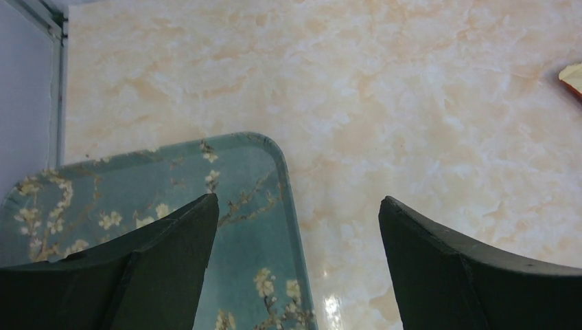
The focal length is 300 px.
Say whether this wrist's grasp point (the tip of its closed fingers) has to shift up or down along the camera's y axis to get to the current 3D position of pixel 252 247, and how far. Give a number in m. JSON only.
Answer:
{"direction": "down", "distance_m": 0.064}

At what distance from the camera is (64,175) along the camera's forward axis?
0.326 meters

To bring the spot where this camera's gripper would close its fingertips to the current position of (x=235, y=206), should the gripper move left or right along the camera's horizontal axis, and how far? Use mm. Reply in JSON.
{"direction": "left", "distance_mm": 64}

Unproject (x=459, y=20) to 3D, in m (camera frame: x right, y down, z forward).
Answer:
(0.215, -0.190, 0.385)

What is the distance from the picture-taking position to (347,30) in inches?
15.18

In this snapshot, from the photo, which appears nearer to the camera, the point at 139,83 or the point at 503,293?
the point at 503,293

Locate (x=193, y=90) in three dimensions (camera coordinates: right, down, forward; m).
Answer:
(-0.126, -0.092, 0.365)

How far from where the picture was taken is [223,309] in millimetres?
283

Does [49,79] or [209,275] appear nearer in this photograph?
[209,275]

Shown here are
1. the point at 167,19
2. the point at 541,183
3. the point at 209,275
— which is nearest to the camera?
the point at 209,275

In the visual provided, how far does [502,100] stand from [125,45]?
18.86 inches

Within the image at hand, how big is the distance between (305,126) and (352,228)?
127mm

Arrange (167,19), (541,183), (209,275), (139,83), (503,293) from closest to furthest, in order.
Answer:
(503,293)
(209,275)
(541,183)
(139,83)
(167,19)

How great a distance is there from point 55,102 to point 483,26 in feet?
1.850

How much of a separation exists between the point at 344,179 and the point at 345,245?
0.071m

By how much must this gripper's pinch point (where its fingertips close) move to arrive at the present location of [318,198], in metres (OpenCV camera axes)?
(0.024, 0.016, 0.170)

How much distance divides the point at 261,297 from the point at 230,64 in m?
0.275

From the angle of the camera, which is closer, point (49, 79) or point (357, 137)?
point (357, 137)

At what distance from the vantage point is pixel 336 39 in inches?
15.02

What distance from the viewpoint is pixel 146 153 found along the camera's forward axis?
0.324 metres

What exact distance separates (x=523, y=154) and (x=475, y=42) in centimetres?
15.3

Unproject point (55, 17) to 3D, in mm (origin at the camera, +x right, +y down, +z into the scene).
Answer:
(-347, -213, 424)

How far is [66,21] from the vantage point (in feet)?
1.350

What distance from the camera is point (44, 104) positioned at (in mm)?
378

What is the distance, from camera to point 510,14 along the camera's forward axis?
1.265ft

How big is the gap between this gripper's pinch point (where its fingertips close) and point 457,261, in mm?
84

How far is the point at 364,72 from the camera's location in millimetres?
365
